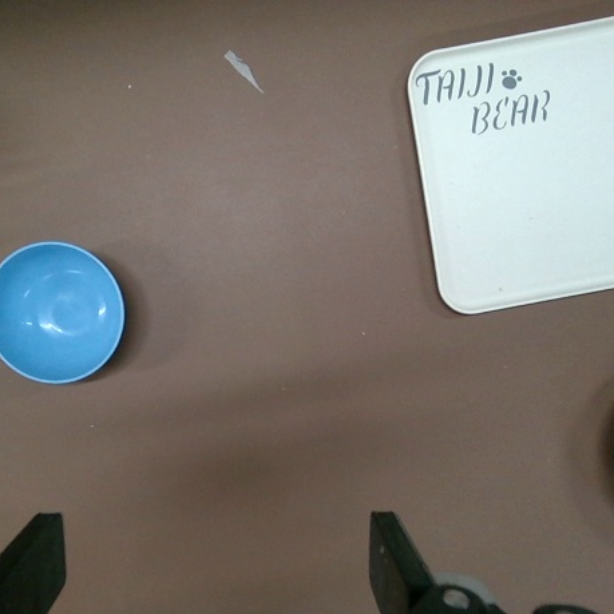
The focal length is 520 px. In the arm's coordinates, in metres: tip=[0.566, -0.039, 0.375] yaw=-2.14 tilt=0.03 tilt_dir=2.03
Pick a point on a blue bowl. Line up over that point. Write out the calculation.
Blue bowl: at (52, 300)
Where the gripper would land: (248, 345)
Gap right in the image ≈ -0.195 m
Gap up in the image ≈ 0.051 m
Image right, in the arm's axes = (cos(yaw), sin(yaw)) = (cos(-2.14), sin(-2.14)) = (-0.539, -0.842)
Image up, in the arm's axes = (-sin(yaw), cos(yaw)) = (0.842, -0.539)
Move = gap right × image right + gap up × image up = -0.195 × (-0.539, -0.842) + 0.051 × (0.842, -0.539) = (0.148, 0.137) m
Target = tip + move = (0.566, -0.039) + (0.148, 0.137) = (0.714, 0.098) m
Distance to move = √(0.148² + 0.137²) = 0.202 m
Already lined up (within 0.02 m)? 0.202 ≥ 0.02, so no
